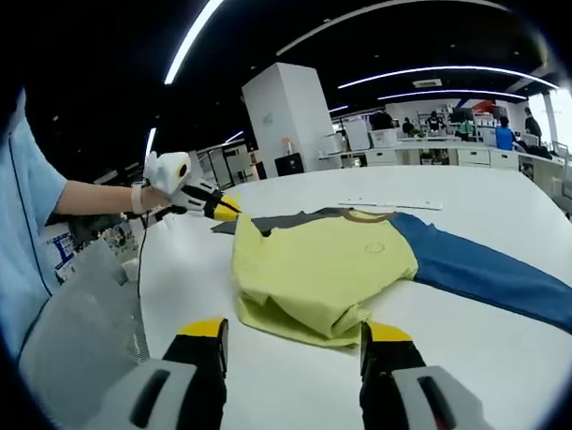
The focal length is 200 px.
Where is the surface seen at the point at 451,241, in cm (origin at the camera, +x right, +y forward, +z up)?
(27.1, 23.7, -3.7)

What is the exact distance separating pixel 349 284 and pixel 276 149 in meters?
3.176

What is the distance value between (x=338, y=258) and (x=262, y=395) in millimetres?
226

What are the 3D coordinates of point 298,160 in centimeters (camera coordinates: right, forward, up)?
(17.7, 284.2, 80.6)

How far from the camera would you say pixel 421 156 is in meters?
3.731

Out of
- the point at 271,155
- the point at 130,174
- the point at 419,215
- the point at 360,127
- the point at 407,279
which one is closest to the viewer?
the point at 407,279

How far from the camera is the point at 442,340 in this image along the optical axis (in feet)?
0.369

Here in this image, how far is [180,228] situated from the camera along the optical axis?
903 millimetres

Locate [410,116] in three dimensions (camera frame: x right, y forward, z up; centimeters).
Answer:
(401.5, 494.8, 333.3)

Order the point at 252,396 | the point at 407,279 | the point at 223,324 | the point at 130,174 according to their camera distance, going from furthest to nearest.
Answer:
the point at 130,174
the point at 407,279
the point at 252,396
the point at 223,324

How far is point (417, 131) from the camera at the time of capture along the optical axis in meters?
4.040

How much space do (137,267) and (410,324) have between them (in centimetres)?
174.5

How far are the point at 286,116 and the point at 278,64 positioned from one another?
0.952m

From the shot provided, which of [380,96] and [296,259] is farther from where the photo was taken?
[380,96]

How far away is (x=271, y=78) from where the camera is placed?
2.627 meters

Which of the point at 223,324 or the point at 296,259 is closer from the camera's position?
the point at 223,324

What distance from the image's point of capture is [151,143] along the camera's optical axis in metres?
3.948

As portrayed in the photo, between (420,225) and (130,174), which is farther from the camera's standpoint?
(130,174)

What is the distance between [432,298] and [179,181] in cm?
40.3

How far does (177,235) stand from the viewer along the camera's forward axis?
30.47 inches

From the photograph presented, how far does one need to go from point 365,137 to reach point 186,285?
247.0 cm

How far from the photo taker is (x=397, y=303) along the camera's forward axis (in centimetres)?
18.1

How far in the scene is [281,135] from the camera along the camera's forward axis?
9.743ft
